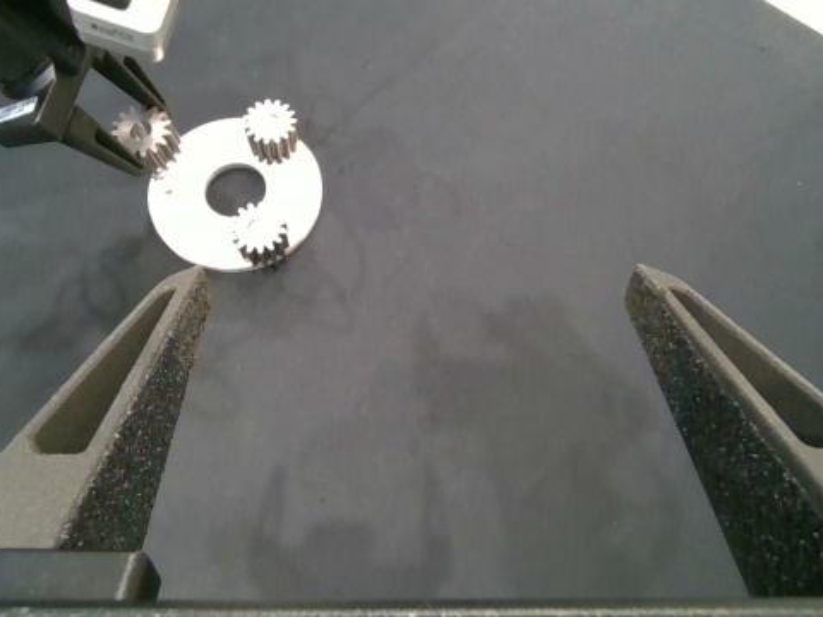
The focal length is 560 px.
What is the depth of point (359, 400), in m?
0.397
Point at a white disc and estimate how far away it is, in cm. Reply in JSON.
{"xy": [215, 151], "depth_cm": 45.6}
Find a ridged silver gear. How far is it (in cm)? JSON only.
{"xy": [146, 134], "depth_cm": 38.2}
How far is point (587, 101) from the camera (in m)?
0.490
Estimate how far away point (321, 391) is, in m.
0.398
